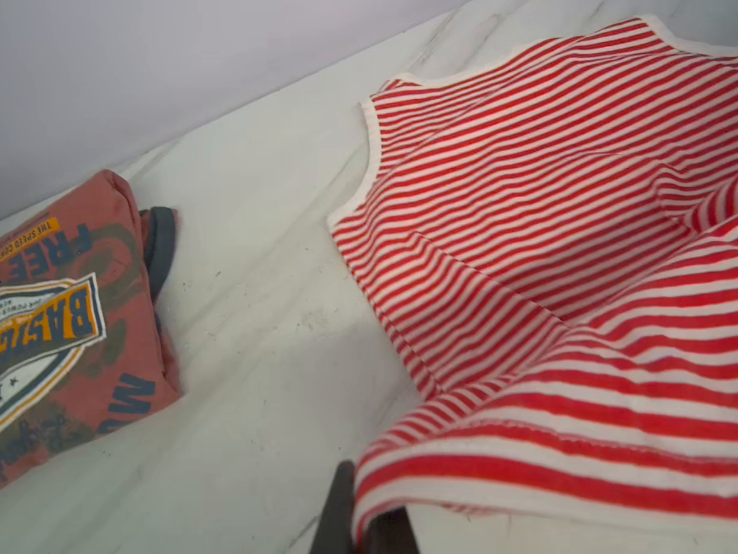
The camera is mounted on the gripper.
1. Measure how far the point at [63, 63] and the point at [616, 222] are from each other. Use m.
0.566
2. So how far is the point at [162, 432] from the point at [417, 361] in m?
0.201
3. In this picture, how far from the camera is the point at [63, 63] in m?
0.435
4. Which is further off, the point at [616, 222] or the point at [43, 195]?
point at [43, 195]
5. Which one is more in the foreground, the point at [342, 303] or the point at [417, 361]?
point at [417, 361]
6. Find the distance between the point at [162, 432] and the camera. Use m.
0.317
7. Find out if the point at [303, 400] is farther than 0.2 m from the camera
yes
